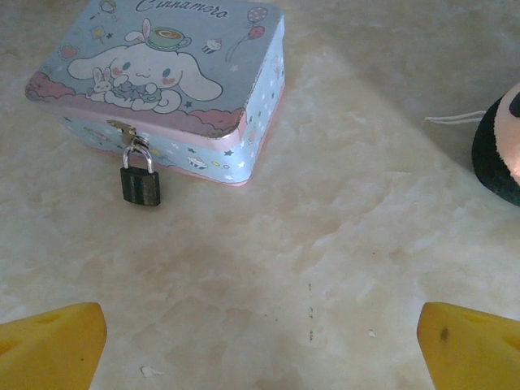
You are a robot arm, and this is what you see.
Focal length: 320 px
Input: Would reaching the pastel tin at pixel (187, 72) require the gripper fingertips to move farther than 10 inches in a straight line? True or false?
Output: False
Input: Is it more than 20 inches in a straight line from the gripper's fingertips to the padlock at pixel (140, 182)? True or false?
Output: False
